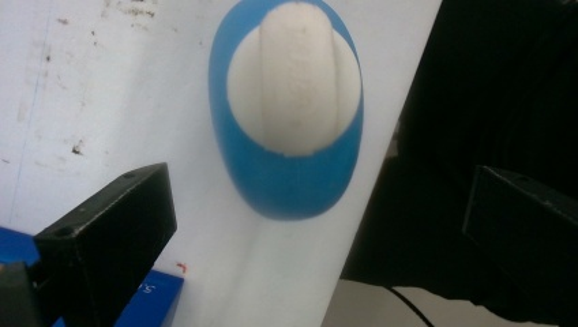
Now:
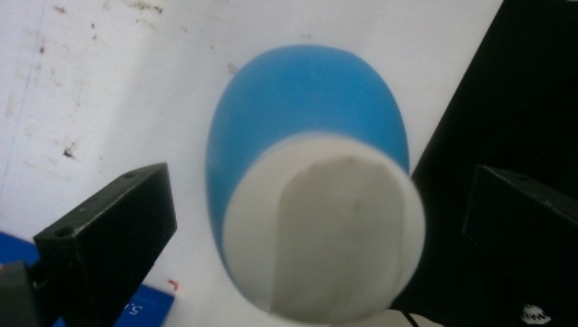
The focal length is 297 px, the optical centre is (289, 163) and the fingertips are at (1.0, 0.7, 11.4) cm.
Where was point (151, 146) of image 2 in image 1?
[153, 136]
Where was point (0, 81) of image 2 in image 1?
[11, 89]
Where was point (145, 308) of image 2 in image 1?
[157, 288]
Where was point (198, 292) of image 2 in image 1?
[207, 273]
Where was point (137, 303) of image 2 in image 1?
[149, 283]
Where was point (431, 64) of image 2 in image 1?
[394, 42]
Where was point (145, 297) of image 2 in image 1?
[156, 279]
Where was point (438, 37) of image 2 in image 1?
[397, 17]
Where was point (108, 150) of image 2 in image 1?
[113, 144]
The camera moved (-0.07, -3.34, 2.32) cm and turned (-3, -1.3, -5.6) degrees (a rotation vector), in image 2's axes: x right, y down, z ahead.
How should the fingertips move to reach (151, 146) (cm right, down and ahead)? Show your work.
Match in image 1: (153, 136)
Lens distortion: small
Without the rotation = (153, 136) rotated by (3, 1.3, 5.6) degrees = (164, 108)
Disparity in y = 108 - 146 = -38 px
Pixels from centre = 108 - 163 = -55 px
Depth = (focal length · move down - pixels from centre · move ahead) / disparity = (297 · (-3.34) - (-55) · 2.32) / (-38) = (-991.98 - (-127.6)) / (-38) = -864.38 / (-38) = 22.7 cm
Right of the camera = (x - centre x) · depth / focal length = (151 - 289) · 22.7 / 297 = -10.5 cm
Down from the camera = (y - centre y) · depth / focal length = (146 - 163) · 22.7 / 297 = -1.3 cm
Offset = (right, down, depth) - fingertips = (-10.5, -1.3, 22.7) - (1.0, 0.7, 11.4) = (-11.5, -2.0, 11.3) cm
Would the fingertips close on that exact spot? no
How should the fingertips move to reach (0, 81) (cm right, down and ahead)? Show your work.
Match in image 1: (11, 89)
Lens distortion: small
Without the rotation = (11, 89) rotated by (3, 1.3, 5.6) degrees = (28, 47)
Disparity in y = 47 - 81 = -34 px
Pixels from centre = 47 - 163 = -116 px
Depth = (focal length · move down - pixels from centre · move ahead) / disparity = (297 · (-3.34) - (-116) · 2.32) / (-34) = (-991.98 - (-269.12)) / (-34) = -722.86 / (-34) = 21.3 cm
Right of the camera ≈ -20.9 cm
Down from the camera ≈ -6.0 cm
Offset = (right, down, depth) - fingertips = (-20.9, -6.0, 21.3) - (1.0, 0.7, 11.4) = (-21.9, -6.7, 9.9) cm
Would the fingertips close on that exact spot? no
